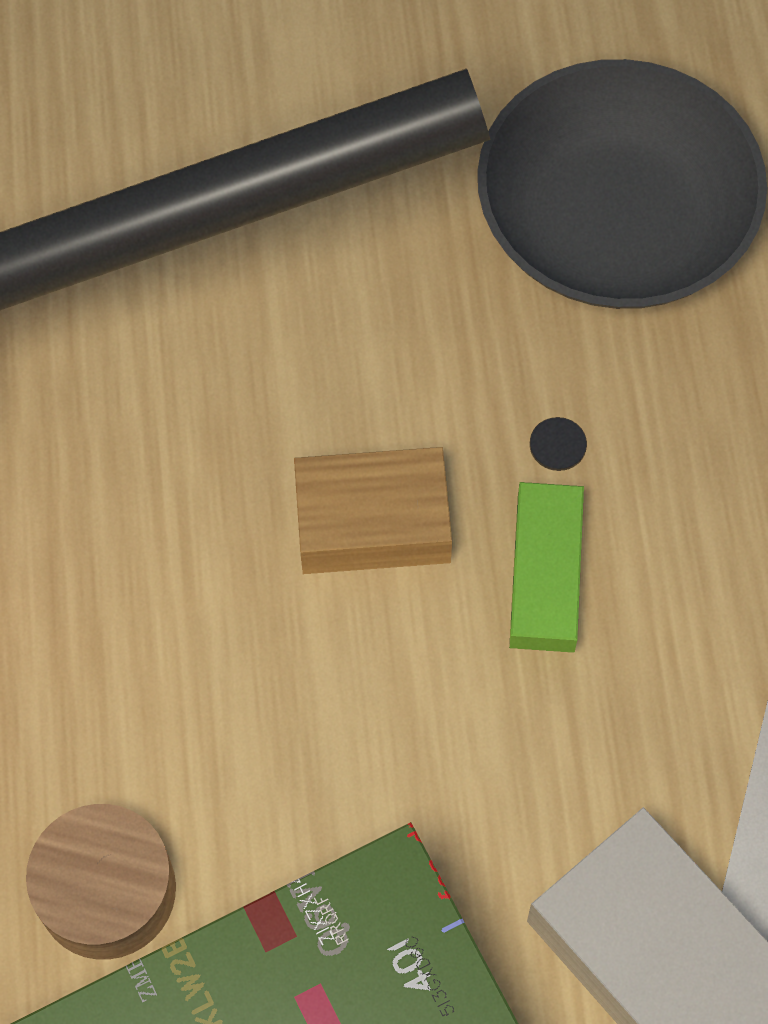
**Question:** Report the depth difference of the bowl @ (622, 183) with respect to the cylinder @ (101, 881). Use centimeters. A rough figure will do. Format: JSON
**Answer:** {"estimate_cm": 11}

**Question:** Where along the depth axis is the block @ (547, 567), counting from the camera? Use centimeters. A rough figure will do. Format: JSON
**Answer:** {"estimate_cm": 68}

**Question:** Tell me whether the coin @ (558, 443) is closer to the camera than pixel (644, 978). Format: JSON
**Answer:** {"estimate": false}

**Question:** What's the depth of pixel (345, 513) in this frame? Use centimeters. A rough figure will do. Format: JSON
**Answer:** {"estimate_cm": 68}

